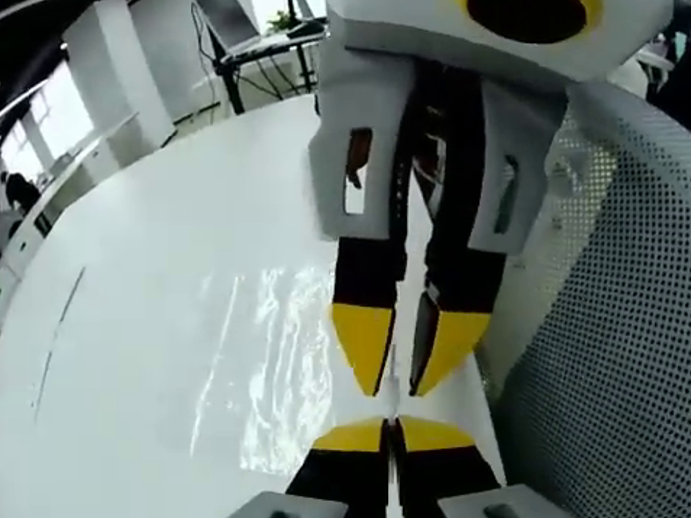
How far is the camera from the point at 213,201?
0.406m

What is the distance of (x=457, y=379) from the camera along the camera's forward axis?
0.176 metres

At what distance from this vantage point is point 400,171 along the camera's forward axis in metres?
0.099

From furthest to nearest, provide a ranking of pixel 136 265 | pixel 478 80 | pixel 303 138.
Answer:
1. pixel 303 138
2. pixel 136 265
3. pixel 478 80

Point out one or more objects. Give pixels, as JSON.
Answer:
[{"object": "clear bag", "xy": [270, 362]}, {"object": "tabletop", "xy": [131, 404]}]

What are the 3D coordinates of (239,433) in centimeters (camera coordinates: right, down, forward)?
(-7.9, 12.1, 18.4)

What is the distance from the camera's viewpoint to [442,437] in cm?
8.2

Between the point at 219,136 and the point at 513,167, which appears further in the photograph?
the point at 219,136

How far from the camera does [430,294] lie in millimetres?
113

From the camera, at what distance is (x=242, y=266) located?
0.297 metres

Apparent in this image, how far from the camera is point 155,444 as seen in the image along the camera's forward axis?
0.185 m

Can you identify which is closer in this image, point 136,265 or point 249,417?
point 249,417

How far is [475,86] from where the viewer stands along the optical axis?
8.2 cm

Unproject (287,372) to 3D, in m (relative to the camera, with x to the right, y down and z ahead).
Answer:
(-0.044, 0.081, 0.210)

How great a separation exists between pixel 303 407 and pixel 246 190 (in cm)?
30.5

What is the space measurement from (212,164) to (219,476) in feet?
1.626

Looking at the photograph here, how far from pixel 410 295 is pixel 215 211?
28.9 cm

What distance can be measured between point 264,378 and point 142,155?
4692 mm
